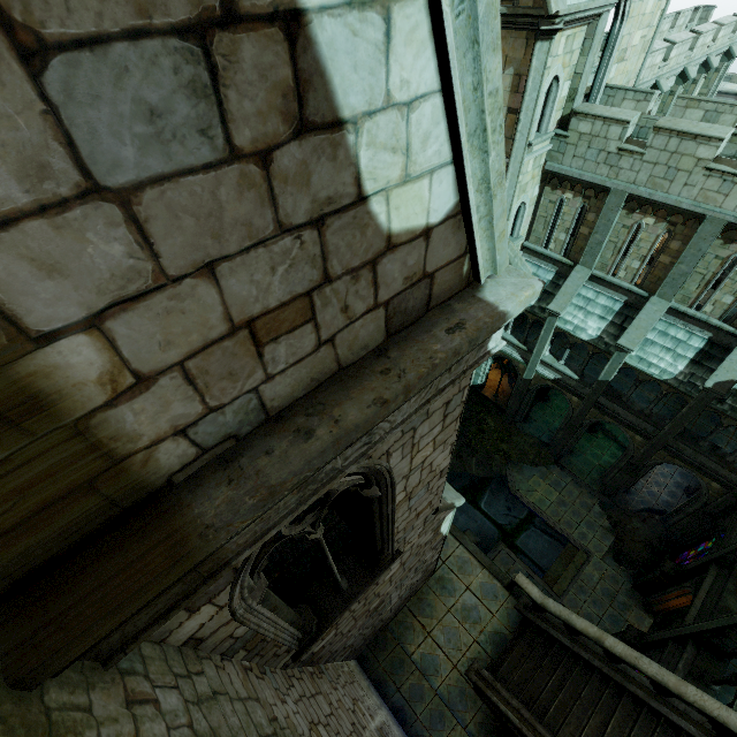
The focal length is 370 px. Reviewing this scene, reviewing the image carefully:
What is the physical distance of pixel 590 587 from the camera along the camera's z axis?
17828mm

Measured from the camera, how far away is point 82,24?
2.86 ft

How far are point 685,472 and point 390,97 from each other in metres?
27.7

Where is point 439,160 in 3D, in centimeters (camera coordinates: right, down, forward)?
(37, -108, 192)

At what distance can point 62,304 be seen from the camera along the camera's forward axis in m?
1.16

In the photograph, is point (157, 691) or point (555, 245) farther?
point (555, 245)

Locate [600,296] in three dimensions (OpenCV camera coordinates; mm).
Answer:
(10380, -3220, 16484)

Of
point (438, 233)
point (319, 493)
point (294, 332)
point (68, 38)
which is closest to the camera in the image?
point (68, 38)

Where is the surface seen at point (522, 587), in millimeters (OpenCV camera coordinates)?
(4798, 6846, 11500)

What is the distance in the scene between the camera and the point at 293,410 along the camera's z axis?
2.20 meters

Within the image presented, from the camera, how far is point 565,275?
17.4 metres

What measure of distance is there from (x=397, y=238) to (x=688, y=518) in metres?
23.0

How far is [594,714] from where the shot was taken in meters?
9.29

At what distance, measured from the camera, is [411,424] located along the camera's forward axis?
383 centimetres

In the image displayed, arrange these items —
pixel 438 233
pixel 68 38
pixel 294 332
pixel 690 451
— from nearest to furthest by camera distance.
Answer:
pixel 68 38
pixel 294 332
pixel 438 233
pixel 690 451

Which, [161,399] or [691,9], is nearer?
[161,399]

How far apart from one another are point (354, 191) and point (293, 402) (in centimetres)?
121

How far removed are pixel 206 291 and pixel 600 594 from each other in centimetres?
2289

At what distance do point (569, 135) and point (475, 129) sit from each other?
639 inches

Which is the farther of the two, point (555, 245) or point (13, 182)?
point (555, 245)

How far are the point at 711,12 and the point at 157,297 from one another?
40707mm

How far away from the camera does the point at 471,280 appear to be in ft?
9.50

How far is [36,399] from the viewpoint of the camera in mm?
1259
